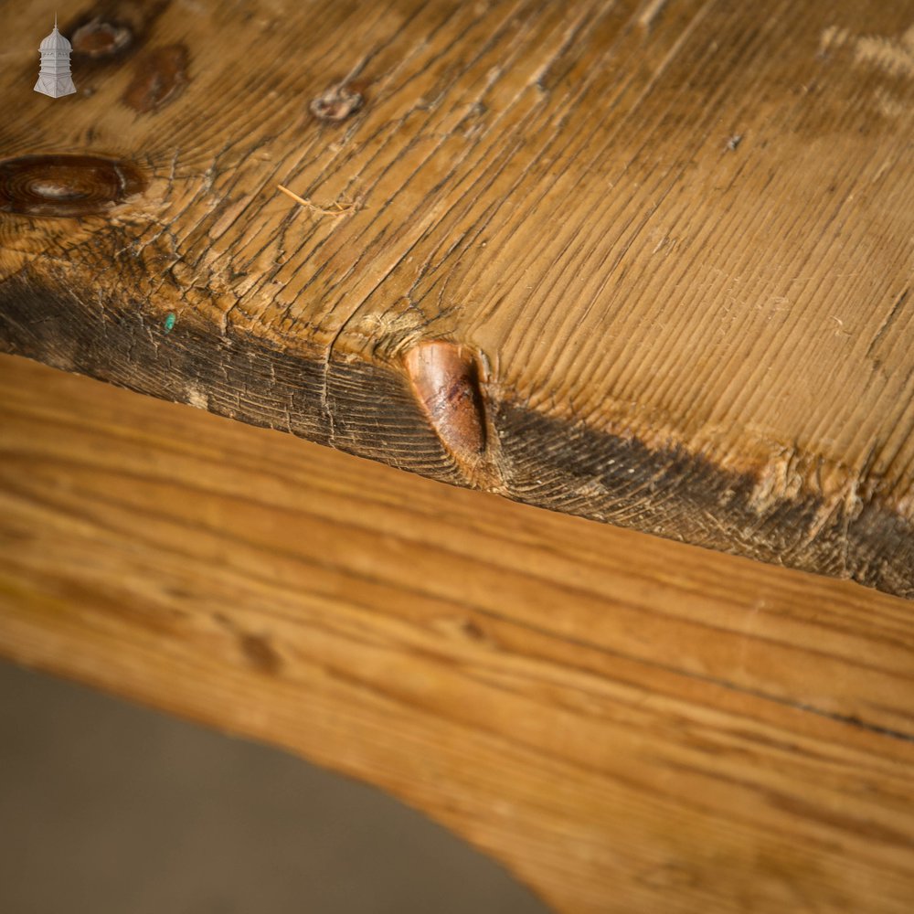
Quick one: depth of the dark knot in wood seen at (449, 395) (centimetres)? Format: JSON

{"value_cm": 33.5}

Estimate the dark knot in wood seen at (449, 395)'s real width, not how big it looks in the image. Measure in centimetres. Format: JSON

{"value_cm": 1.3}

